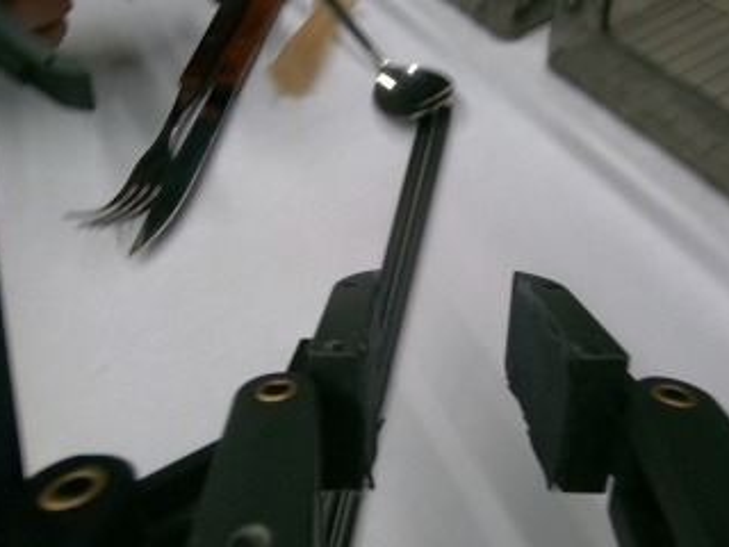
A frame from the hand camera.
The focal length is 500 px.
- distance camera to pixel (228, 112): 0.26 meters
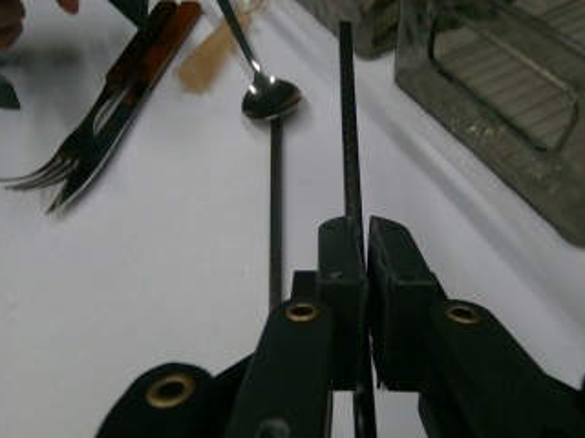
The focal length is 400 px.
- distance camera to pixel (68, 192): 0.22 meters
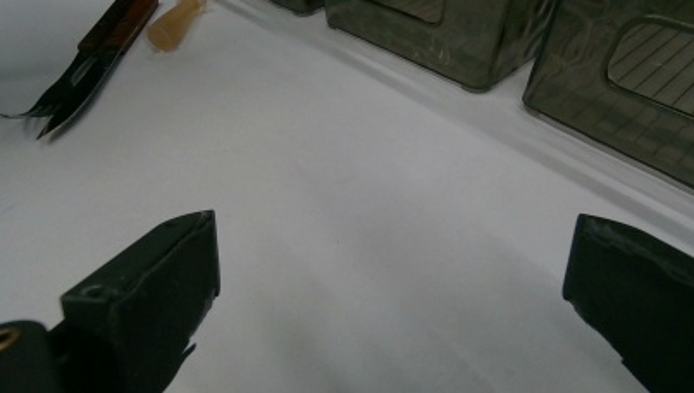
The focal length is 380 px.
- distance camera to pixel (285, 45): 0.28 meters
